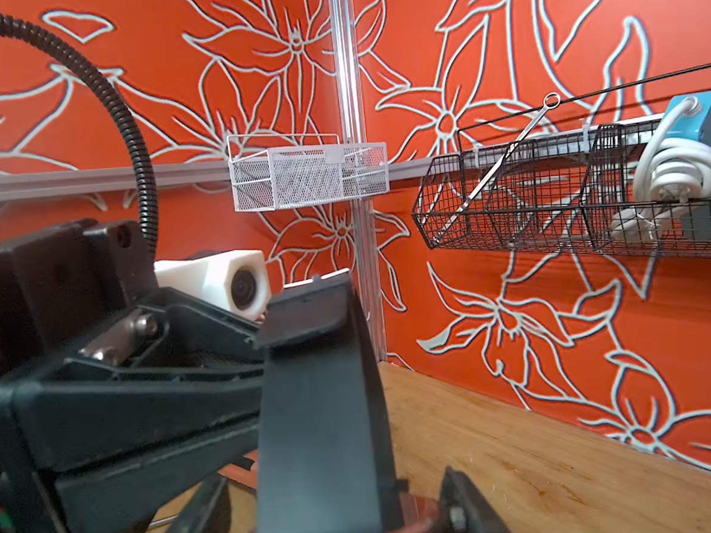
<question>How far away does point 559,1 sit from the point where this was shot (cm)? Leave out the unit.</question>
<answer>55.0</answer>
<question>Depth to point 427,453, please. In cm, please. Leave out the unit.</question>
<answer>59.4</answer>
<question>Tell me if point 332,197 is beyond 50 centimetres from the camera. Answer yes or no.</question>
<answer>Yes</answer>
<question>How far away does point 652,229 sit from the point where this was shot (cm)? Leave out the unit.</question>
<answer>42.4</answer>
